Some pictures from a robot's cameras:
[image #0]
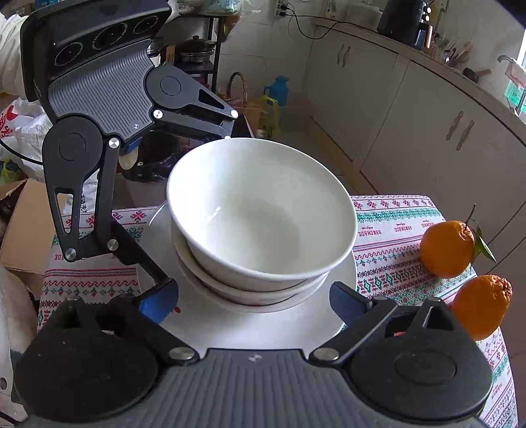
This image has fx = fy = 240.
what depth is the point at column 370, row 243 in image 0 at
approximately 0.286 m
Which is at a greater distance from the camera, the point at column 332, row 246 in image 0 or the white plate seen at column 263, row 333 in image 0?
the white plate seen at column 263, row 333 in image 0
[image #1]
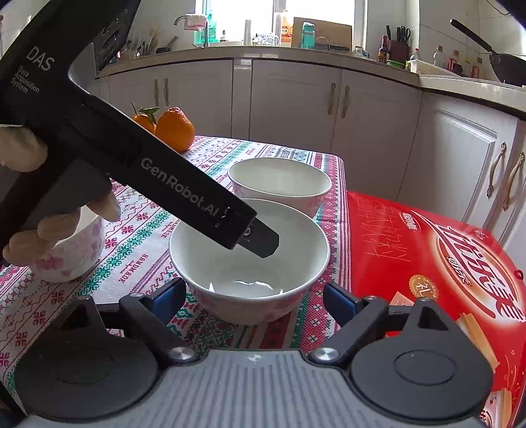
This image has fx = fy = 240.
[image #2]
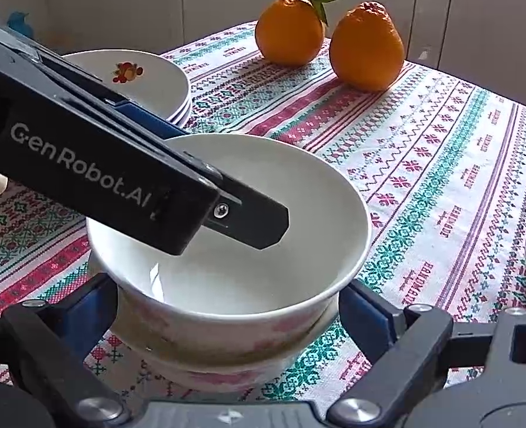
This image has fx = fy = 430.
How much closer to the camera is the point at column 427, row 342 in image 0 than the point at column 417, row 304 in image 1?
0.029 m
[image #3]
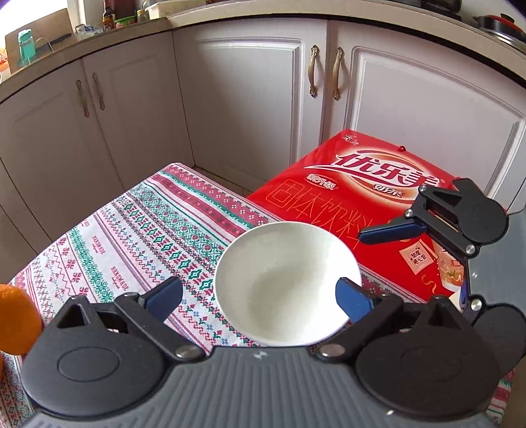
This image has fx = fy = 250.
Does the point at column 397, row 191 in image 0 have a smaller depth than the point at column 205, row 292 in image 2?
no
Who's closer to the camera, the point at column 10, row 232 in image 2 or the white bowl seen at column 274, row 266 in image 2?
the white bowl seen at column 274, row 266 in image 2
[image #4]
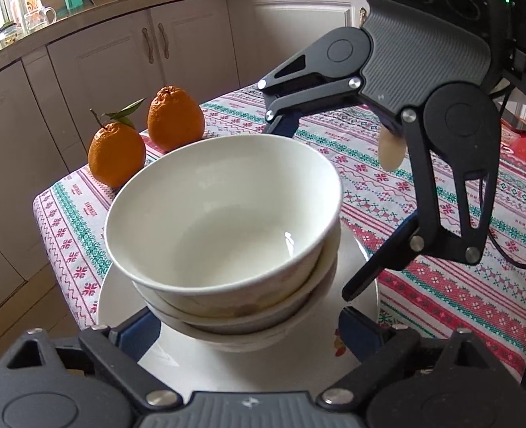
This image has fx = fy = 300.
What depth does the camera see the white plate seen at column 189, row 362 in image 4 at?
approximately 0.172 m
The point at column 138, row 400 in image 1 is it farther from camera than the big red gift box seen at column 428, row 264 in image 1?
no
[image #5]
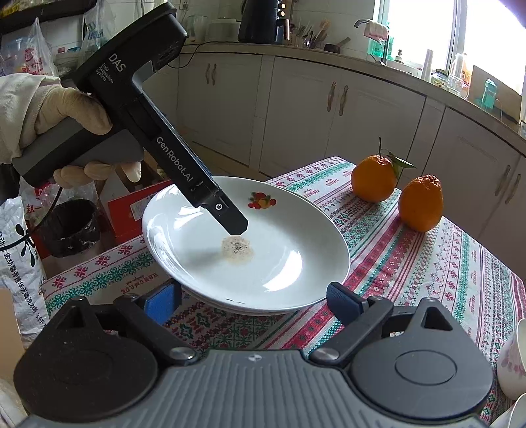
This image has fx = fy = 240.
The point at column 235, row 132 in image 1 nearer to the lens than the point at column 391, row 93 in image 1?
no
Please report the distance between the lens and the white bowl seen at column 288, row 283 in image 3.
approximately 0.218 m
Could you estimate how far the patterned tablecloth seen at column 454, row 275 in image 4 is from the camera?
approximately 0.218 m
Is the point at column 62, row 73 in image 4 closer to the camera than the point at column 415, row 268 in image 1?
no
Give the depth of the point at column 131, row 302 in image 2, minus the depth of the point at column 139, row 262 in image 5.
-0.107 m
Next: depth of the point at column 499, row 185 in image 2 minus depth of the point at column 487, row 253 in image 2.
approximately 0.064 m
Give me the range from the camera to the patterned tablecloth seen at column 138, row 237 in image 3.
approximately 0.279 m
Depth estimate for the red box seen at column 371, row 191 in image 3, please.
approximately 0.343 m
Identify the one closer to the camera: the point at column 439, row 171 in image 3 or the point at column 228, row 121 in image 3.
the point at column 439, row 171 in image 3
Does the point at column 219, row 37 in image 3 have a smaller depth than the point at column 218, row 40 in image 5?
yes
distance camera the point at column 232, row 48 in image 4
approximately 1.188 m
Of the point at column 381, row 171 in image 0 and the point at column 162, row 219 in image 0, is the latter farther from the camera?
no
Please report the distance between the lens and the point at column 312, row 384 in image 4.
approximately 0.150 m
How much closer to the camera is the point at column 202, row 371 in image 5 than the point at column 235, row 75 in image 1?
0.885 m
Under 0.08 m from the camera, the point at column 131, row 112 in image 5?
no
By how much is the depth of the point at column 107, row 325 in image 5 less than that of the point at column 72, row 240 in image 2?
0.182 m
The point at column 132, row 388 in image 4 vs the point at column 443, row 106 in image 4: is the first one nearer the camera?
yes
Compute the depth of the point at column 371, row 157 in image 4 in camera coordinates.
approximately 0.362 m
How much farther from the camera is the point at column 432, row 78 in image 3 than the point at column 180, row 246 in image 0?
0.247 m
